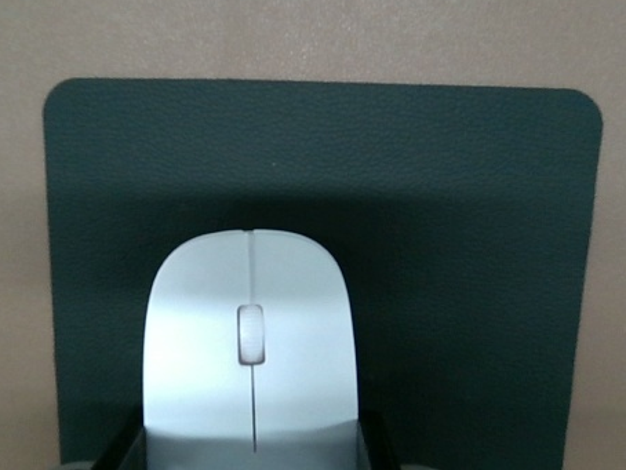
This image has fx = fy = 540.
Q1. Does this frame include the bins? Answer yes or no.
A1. No

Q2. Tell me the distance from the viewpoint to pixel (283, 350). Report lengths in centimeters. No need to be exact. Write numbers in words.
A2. Fifteen centimetres

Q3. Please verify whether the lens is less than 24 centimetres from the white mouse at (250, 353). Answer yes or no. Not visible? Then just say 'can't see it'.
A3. Yes

